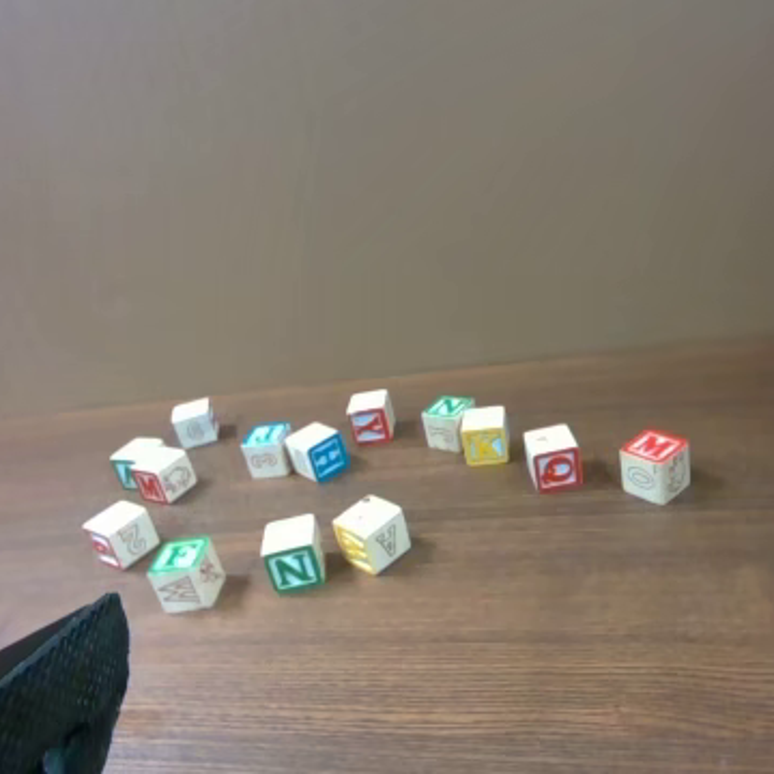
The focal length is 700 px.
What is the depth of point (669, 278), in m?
0.578
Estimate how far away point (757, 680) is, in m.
0.290
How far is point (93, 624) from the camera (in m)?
0.087
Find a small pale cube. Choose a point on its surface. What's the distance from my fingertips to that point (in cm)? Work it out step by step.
Where the fingertips would meet: at (462, 640), depth ≈ 9.5 cm
Small pale cube: at (185, 572), depth ≈ 38.6 cm
Ahead = object depth − fingertip depth = 38.6 − 9.5 = 29.1 cm
Right of the fingertips ≈ -15.4 cm
Down from the fingertips ≈ 7.0 cm
Straight-line distance = √(ahead² + right² + down²) = √(29.1² + (-15.4)² + 7.0²) = 33.7 cm
